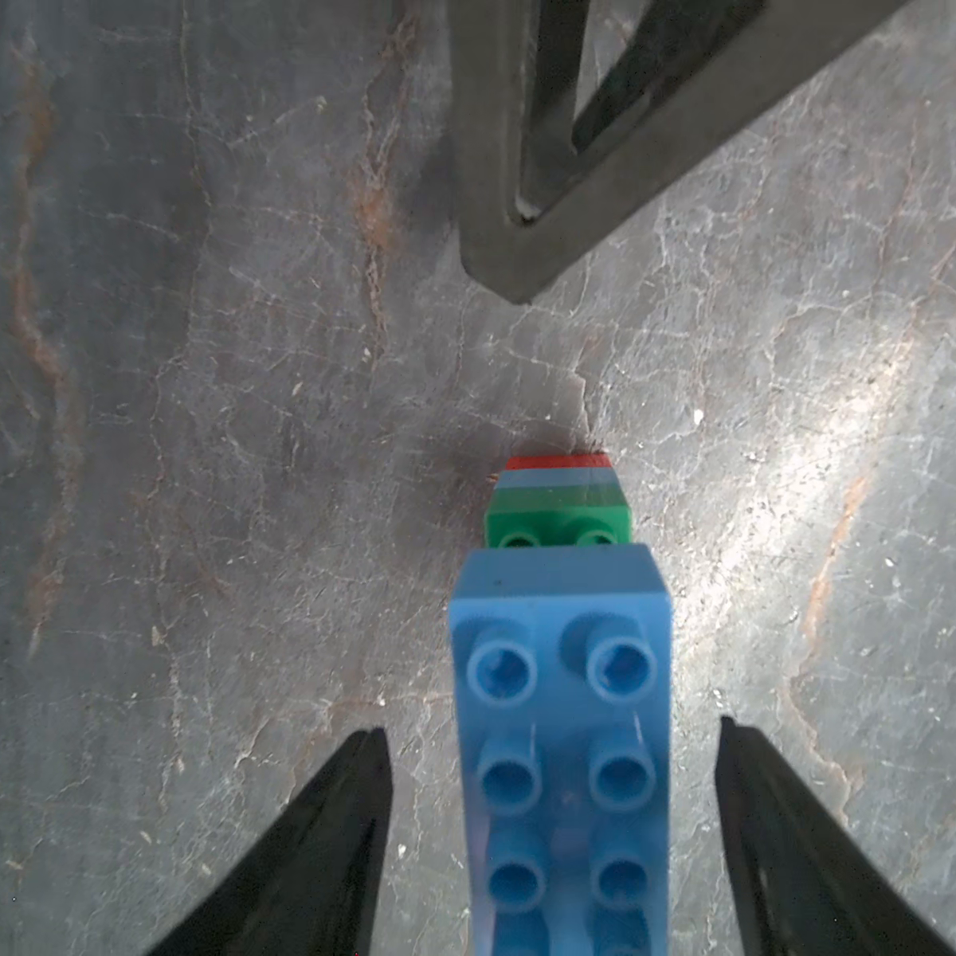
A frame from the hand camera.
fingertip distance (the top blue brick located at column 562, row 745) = 0.9 in.
